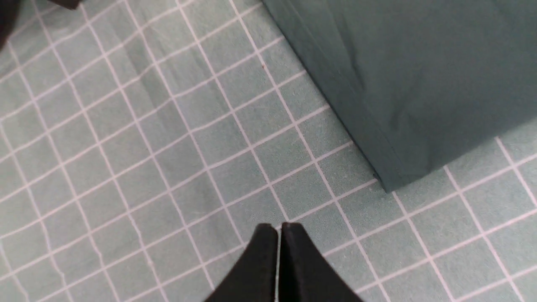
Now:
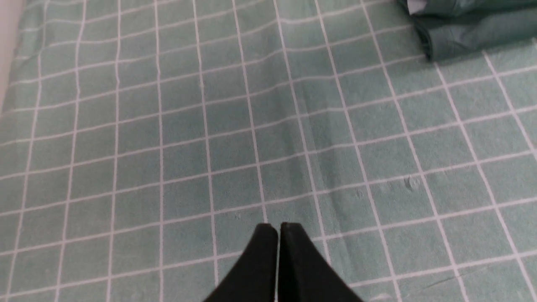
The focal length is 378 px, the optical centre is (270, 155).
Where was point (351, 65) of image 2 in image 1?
[301, 205]
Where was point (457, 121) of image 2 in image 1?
[429, 258]
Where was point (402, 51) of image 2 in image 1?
[352, 177]
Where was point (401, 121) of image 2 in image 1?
[371, 269]
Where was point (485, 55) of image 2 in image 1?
[444, 165]
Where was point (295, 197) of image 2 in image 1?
out of view
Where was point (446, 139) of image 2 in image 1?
[421, 282]
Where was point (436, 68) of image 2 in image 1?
[394, 194]
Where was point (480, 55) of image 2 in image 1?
[440, 165]
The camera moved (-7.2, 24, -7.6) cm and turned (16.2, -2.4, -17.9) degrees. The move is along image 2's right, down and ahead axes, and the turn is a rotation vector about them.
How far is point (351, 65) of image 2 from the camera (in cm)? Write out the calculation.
Same point in image 1: (301, 205)
Lens distortion: small
With the camera's turn undone = (301, 205) rotated by (-16.2, 2.4, 17.9) degrees = (284, 330)
Parallax in y = 330 - 65 = 265 px
Pixels from centre = 330 - 155 = 175 px
Depth = (focal length * move down - pixels from centre * move ahead) / parallax = (378 * 24 - 175 * (-7.6)) / 265 = (9072 - (-1330)) / 265 = 10402 / 265 = 39.3 cm
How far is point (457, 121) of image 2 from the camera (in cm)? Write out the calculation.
Same point in image 1: (429, 258)
Lens distortion: small
With the camera's turn undone = (429, 258) rotated by (-16.2, 2.4, 17.9) degrees = (409, 446)
Parallax in y = 446 - 121 = 325 px
Pixels from centre = 446 - 155 = 291 px
Depth = (focal length * move down - pixels from centre * move ahead) / parallax = (378 * 24 - 291 * (-7.6)) / 325 = (9072 - (-2211.6)) / 325 = 11283.6 / 325 = 34.7 cm
